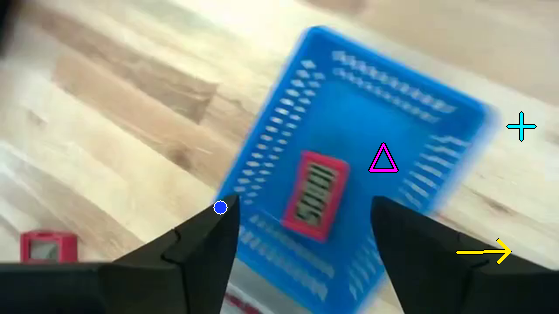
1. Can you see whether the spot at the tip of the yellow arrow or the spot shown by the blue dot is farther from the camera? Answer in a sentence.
Out of the spot at the tip of the yellow arrow and the spot shown by the blue dot, the one further from the camera is the spot at the tip of the yellow arrow.
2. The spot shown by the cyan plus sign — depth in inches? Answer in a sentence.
The spot shown by the cyan plus sign appears at a camera distance of 7.4 inches.
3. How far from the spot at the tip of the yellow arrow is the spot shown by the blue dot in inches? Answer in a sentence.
Measured point to point, the spot shown by the blue dot and the spot at the tip of the yellow arrow are 8.3 inches apart.
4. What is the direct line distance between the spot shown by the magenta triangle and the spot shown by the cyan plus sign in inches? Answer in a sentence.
The distance of the spot shown by the magenta triangle from the spot shown by the cyan plus sign is about 3.6 inches.
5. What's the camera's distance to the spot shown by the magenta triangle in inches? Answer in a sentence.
The spot shown by the magenta triangle has a depth from the camera of 8.3 inches.
